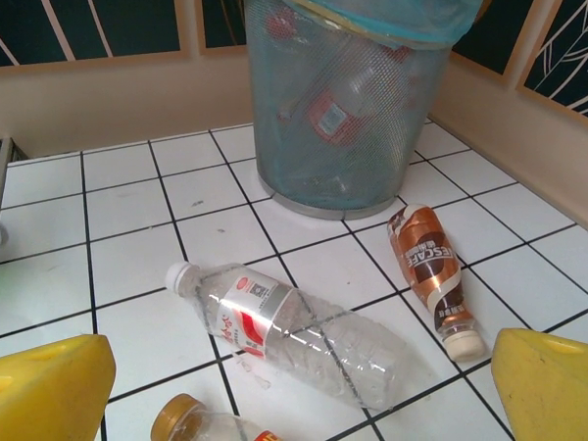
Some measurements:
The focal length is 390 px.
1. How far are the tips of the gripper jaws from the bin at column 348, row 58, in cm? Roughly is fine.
From the end effector fingertips to the bin at column 348, row 58 it is 30 centimeters.
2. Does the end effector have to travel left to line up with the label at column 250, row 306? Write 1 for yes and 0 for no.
1
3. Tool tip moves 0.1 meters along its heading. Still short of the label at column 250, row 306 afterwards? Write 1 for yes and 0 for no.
1
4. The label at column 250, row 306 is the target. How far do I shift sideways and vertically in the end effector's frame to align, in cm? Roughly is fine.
To center the label at column 250, row 306 on the tool axis, the gripper moves 4 centimeters to the left and 14 centimeters down.
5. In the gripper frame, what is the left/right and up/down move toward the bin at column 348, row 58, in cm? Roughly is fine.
The alignment correction needed for the bin at column 348, row 58 in gripper coordinates is 5 centimeters to the right and 4 centimeters up.
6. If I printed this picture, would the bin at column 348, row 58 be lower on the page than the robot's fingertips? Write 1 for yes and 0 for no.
0.
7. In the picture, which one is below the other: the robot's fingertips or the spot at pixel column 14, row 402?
In the picture, the spot at pixel column 14, row 402 is below the robot's fingertips.
